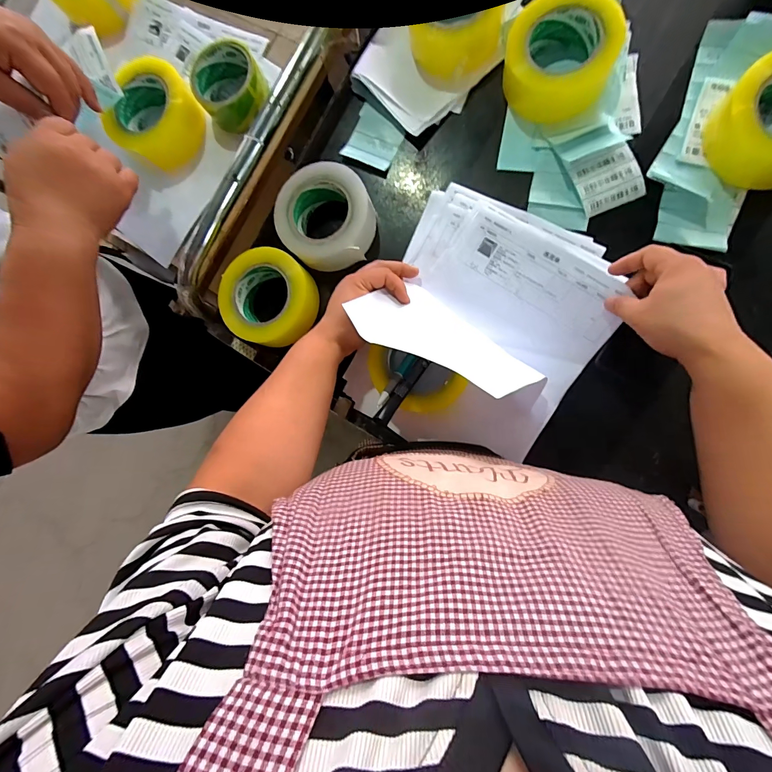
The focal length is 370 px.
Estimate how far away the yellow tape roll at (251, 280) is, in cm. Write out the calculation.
Opposite edges: (217, 297), (319, 297)
Actual span ≈ 13.7 cm
Span in the image = 319 - 217 = 102 px
Depth = focal length · actual span / span in the image = 370 · 13.7 / 102 = 49.7 cm
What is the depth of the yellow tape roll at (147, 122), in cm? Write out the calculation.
Opposite edges: (114, 78), (206, 132)
Actual span ≈ 14.7 cm
Span in the image = √((206 - 114)² + (132 - 78)²) = 107 px
Depth = focal length · actual span / span in the image = 370 · 14.7 / 107 = 50.8 cm
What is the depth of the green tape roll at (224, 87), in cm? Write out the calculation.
Opposite edges: (203, 48), (255, 118)
Actual span ≈ 11.7 cm
Span in the image = √((255 - 203)² + (118 - 48)²) = 87 px
Depth = focal length · actual span / span in the image = 370 · 11.7 / 87 = 49.8 cm
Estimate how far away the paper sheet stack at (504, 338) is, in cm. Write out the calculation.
Opposite edges: (550, 222), (399, 434)
Actual span ≈ 29.0 cm
Span in the image = √((550 - 399)² + (434 - 222)²) = 260 px
Depth = focal length · actual span / span in the image = 370 · 29.0 / 260 = 41.3 cm
